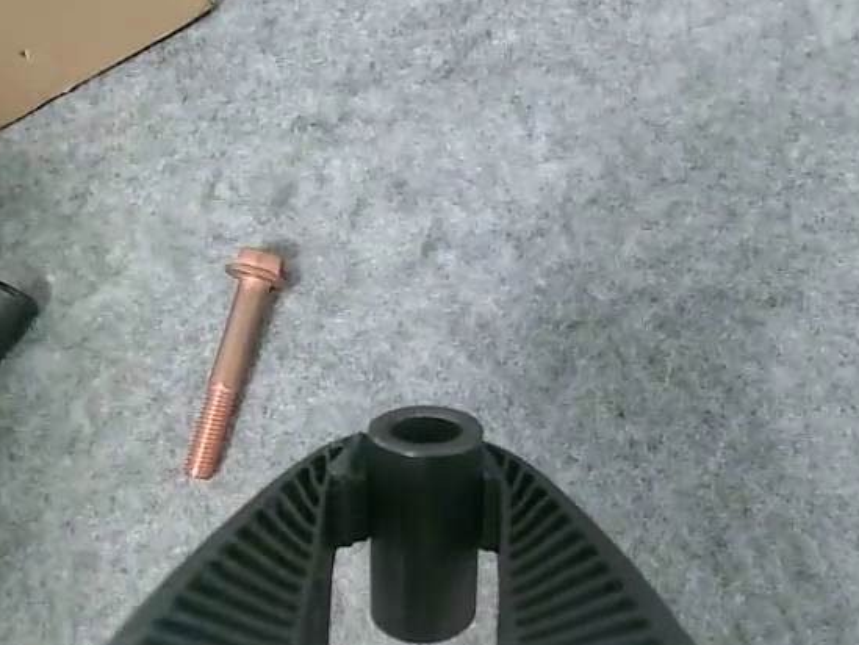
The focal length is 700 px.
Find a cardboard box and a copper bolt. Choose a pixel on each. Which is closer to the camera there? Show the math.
Cardboard box: at (35, 30), depth ≈ 25.1 cm
Copper bolt: at (257, 271), depth ≈ 22.8 cm
Comparison: 22.8 < 25.1
Answer: copper bolt
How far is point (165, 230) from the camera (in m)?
0.255
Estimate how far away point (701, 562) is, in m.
0.199
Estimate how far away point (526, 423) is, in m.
0.217
